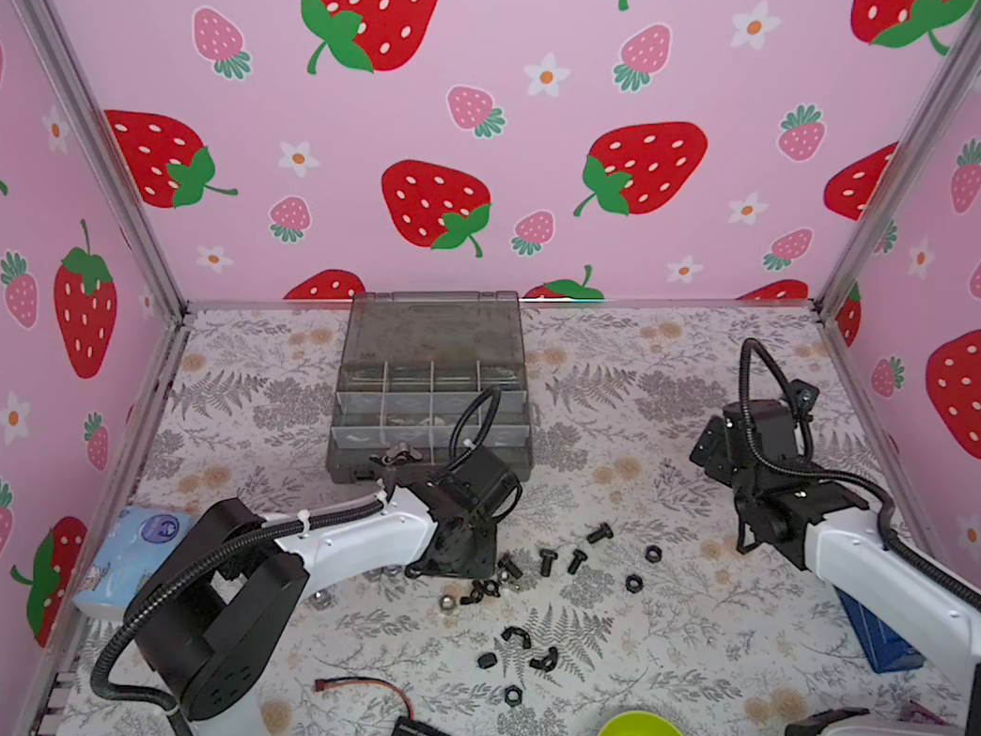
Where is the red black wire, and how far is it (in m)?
(319, 684), 0.833 m
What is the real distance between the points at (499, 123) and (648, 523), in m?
0.618
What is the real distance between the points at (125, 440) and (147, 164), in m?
0.437
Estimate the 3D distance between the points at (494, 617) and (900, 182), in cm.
88.4
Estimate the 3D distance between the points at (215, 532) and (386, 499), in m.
0.156
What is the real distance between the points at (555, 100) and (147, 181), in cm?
64.0
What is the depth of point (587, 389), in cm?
111.9
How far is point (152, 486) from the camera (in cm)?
101.0
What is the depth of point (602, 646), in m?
0.861
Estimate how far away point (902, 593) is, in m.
0.517
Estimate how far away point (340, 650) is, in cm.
85.6
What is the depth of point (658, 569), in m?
0.923
